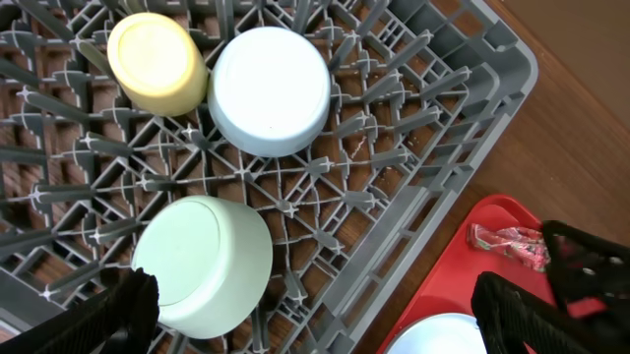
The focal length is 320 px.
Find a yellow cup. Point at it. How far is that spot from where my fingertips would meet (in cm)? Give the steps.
Where the fingertips would meet: at (311, 290), depth ≈ 9.5 cm
Yellow cup: at (156, 60), depth ≈ 22.0 cm
Ahead = object depth − fingertip depth = 22.0 − 9.5 = 12.5 cm
Right of the fingertips ≈ -10.9 cm
Down from the fingertips ≈ -11.5 cm
Straight-line distance = √(ahead² + right² + down²) = √(12.5² + (-10.9)² + (-11.5)²) = 20.2 cm
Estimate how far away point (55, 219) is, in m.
0.308
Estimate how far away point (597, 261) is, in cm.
26.2
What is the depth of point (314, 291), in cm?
35.9
